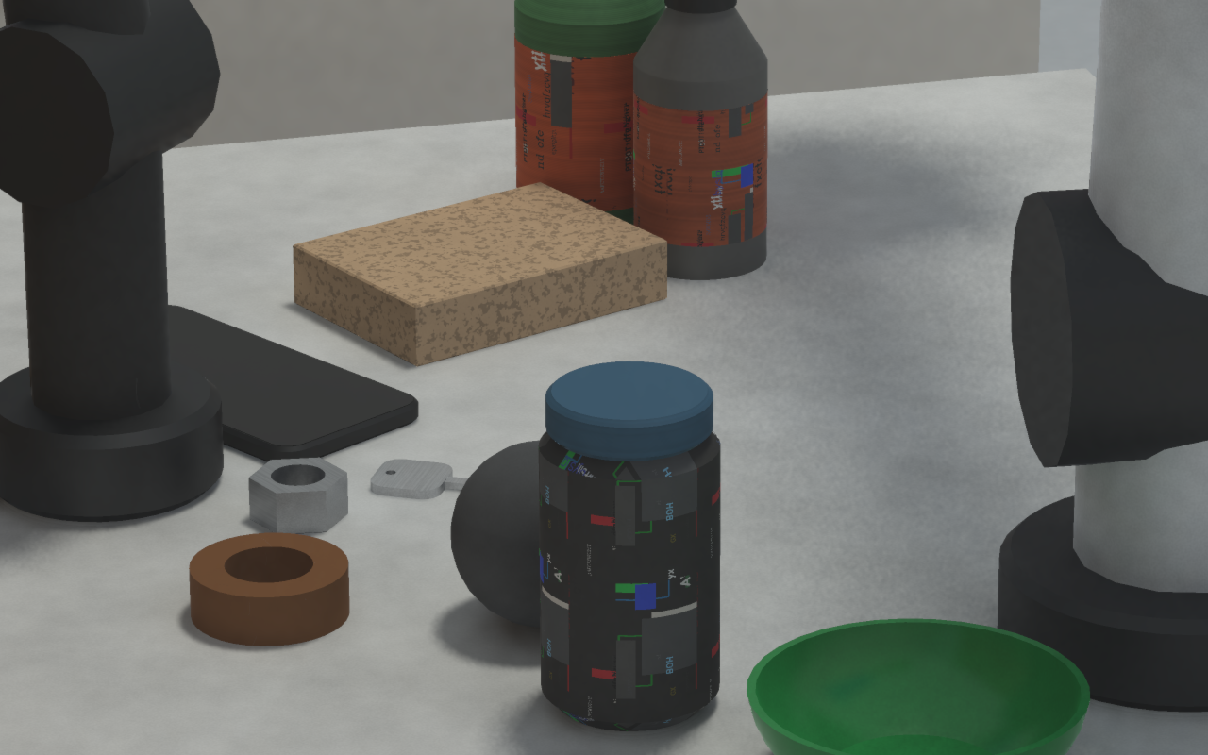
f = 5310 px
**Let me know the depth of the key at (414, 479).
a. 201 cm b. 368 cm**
a

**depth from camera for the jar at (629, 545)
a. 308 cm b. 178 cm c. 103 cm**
b

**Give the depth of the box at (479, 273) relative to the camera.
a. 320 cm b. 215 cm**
b

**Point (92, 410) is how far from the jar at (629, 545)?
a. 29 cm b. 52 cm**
a

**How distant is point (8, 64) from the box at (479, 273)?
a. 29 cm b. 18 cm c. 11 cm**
a

